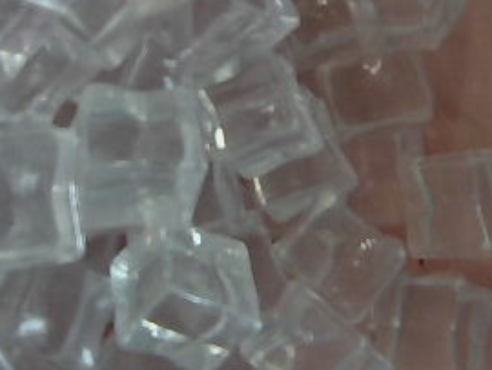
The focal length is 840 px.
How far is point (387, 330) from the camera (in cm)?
20.1
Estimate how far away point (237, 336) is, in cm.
17.8
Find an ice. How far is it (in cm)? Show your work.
Pixel: (183, 281)
Edge pixels: (115, 310), (255, 295)
Size in the image = √((255 − 115)² + (310 − 295)²) = 141 px
Physical size ≈ 3.0 cm
Depth = focal length × physical size / size in the image = 840 × 3.0 / 141 = 17.9 cm
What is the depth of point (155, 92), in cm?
17.5
